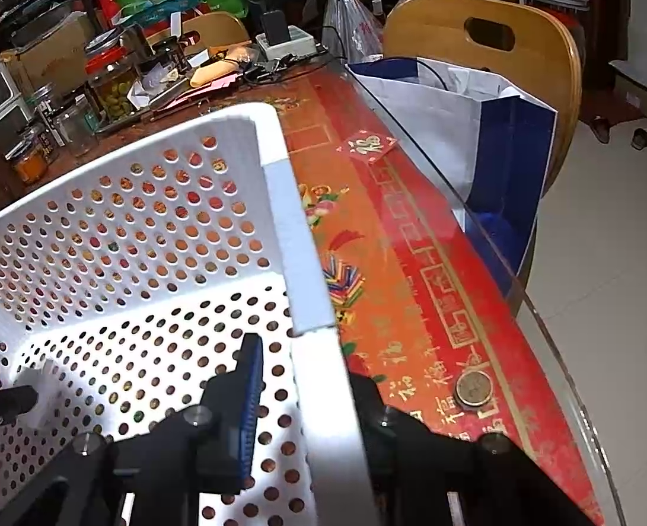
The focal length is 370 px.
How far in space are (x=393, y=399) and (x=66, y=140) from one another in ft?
2.227

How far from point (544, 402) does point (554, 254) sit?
3.824 ft

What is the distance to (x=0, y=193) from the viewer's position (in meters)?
0.483

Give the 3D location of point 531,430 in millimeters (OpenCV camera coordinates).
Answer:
(114, 90, 159)

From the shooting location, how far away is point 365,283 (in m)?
0.245

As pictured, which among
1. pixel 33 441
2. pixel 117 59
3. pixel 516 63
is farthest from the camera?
pixel 117 59

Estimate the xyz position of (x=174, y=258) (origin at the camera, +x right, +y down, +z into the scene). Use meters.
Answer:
(-0.100, -0.003, 0.232)

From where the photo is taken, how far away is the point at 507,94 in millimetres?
440

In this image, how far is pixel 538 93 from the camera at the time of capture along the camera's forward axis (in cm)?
40.0

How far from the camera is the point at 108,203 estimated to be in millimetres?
193

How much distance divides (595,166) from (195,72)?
173.3cm

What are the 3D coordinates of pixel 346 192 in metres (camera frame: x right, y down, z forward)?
(0.021, -0.062, 0.316)

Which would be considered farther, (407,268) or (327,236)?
(327,236)

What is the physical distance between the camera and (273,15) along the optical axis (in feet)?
1.843

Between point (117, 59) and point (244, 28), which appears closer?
point (117, 59)

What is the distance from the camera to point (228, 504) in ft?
0.495

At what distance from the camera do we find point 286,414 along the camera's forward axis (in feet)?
0.595

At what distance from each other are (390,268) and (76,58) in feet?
3.662

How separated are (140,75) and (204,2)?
512mm

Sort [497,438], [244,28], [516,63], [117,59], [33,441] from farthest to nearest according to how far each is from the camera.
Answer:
[244,28], [117,59], [516,63], [33,441], [497,438]

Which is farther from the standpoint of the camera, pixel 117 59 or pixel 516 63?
pixel 117 59

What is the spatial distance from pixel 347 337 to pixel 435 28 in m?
0.583

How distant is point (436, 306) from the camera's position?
22.2 centimetres
